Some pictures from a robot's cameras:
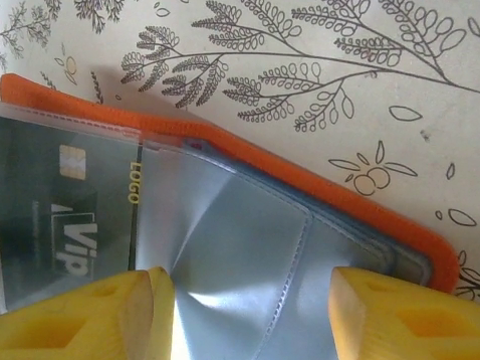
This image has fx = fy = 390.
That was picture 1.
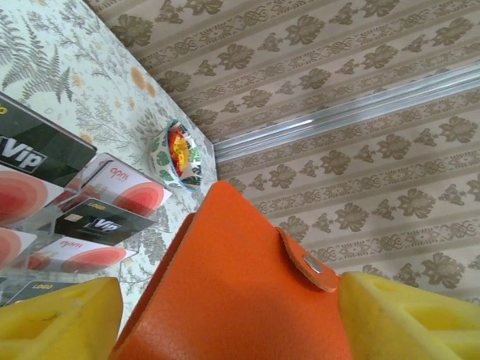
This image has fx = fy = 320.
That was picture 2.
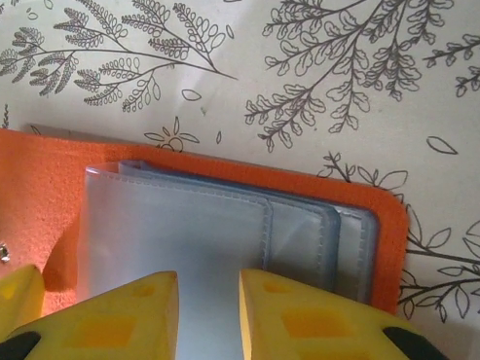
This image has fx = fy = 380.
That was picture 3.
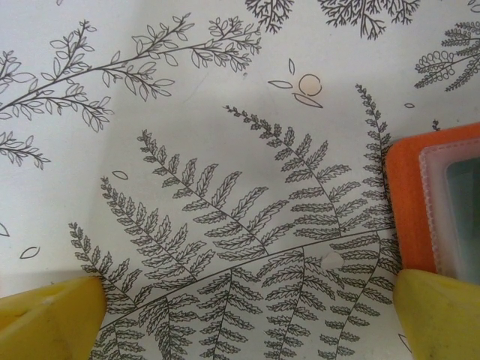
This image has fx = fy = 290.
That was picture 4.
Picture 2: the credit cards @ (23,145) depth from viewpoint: 18.4 centimeters.
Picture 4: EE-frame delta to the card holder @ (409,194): Right: 5.0 centimeters, up: 2.8 centimeters and forward: 1.0 centimeters.
